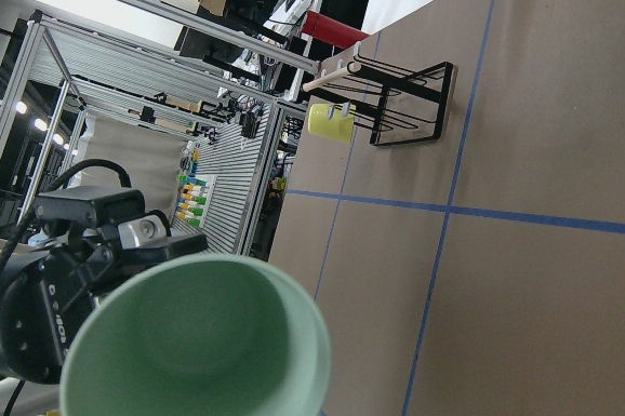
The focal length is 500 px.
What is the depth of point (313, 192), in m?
1.274
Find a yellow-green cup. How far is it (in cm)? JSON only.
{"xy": [208, 334], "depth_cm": 22.8}
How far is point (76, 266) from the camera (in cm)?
26.7
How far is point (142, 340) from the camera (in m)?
0.210
